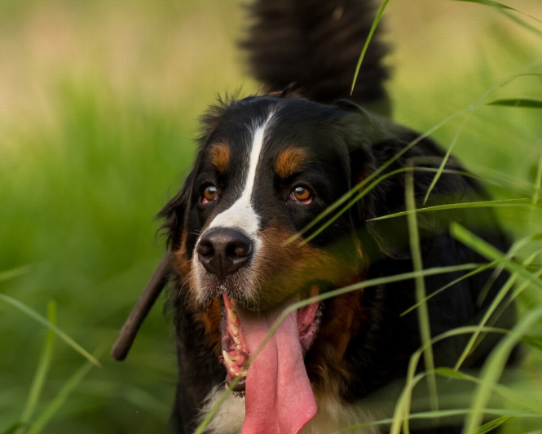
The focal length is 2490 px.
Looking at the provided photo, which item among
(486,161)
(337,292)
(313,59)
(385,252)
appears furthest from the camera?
(486,161)

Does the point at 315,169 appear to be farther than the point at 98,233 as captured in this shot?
No

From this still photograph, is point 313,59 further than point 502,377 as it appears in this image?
Yes

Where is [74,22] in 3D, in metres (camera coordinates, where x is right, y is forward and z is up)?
(-1.64, 20.79, 1.62)

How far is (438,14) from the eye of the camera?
1425 inches

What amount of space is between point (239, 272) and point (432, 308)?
1.47 feet

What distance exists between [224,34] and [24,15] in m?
5.68

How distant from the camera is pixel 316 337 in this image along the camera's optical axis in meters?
4.92

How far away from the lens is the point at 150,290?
17.3 feet

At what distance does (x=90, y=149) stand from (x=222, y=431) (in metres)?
7.28

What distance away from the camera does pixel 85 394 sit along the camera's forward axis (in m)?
10.4

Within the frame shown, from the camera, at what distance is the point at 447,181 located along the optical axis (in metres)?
5.07

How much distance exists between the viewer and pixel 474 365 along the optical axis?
17.6 feet

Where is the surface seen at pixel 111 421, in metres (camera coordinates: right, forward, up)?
(-0.69, 10.74, -0.88)

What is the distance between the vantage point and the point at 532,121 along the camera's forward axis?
9.00 meters

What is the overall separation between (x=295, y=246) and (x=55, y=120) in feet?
30.2

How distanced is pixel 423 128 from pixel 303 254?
316 centimetres

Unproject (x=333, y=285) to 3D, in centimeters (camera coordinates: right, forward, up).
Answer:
(12, 494, -13)

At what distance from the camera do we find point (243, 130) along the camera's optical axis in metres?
5.30

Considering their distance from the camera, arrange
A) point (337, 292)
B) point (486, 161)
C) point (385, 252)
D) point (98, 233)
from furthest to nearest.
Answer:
1. point (98, 233)
2. point (486, 161)
3. point (385, 252)
4. point (337, 292)

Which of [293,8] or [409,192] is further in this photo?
[293,8]

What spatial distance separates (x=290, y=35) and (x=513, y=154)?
190cm

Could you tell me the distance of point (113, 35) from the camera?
17.0 metres
